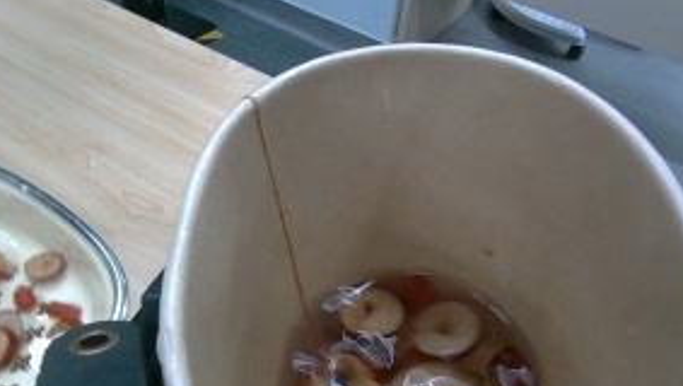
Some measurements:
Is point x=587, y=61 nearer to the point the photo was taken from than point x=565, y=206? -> No.
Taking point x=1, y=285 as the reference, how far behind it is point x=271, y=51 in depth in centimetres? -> 147 cm.
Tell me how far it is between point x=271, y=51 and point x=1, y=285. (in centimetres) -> 155 cm.
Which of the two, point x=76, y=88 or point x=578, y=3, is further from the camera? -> Point x=578, y=3.
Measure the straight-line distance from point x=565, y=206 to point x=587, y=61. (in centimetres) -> 197 cm.
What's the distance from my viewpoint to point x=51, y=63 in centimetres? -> 49 cm.
